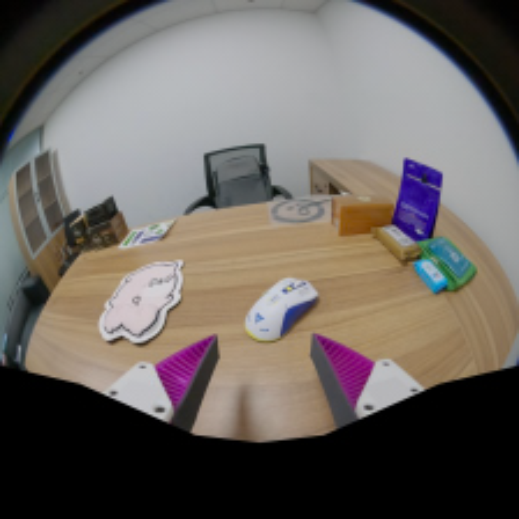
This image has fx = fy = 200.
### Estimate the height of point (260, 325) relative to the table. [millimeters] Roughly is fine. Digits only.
21

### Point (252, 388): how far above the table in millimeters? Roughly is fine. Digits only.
0

